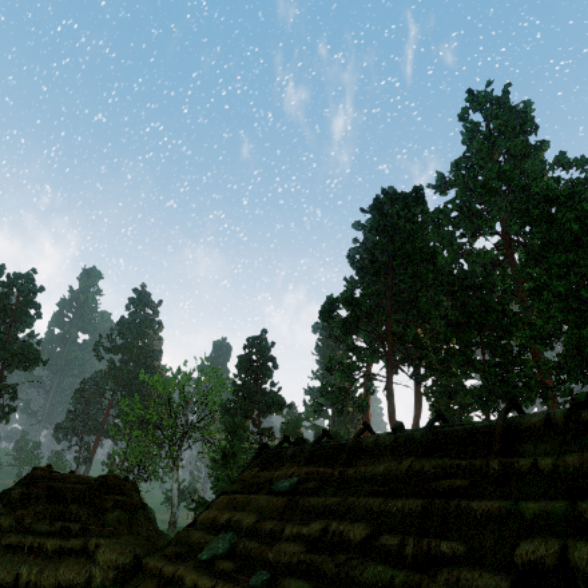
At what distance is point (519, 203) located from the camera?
3705 cm

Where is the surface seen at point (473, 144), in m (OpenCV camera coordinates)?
(25.18, -20.62, 66.30)

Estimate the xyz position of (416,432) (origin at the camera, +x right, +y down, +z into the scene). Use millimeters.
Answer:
(2821, 3289, 9976)

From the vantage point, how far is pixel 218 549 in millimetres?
9443

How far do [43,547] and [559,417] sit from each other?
1392 cm

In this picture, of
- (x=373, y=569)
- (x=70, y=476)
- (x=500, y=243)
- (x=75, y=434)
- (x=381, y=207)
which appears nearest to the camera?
(x=373, y=569)

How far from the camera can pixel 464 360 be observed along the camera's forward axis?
33.1 metres

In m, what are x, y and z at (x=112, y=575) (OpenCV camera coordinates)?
(-5.22, 8.12, 11.07)

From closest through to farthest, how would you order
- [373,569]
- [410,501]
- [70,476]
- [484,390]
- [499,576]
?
[499,576], [373,569], [410,501], [70,476], [484,390]

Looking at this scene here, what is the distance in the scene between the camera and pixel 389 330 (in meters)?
40.7

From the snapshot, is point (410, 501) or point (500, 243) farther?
point (500, 243)

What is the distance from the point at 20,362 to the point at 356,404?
4866 centimetres

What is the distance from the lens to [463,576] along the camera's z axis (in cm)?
553

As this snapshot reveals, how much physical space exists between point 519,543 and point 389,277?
39.1 m

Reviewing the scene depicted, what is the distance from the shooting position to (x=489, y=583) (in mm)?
5295

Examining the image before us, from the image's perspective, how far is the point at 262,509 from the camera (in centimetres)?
1060

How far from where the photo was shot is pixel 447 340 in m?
36.6

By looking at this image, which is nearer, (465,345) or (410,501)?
(410,501)

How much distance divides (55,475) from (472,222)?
50437 millimetres

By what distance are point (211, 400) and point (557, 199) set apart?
147ft

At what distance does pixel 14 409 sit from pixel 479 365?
5637 cm

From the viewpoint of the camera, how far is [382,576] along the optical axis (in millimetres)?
6230

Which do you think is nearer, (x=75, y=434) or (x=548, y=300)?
(x=548, y=300)
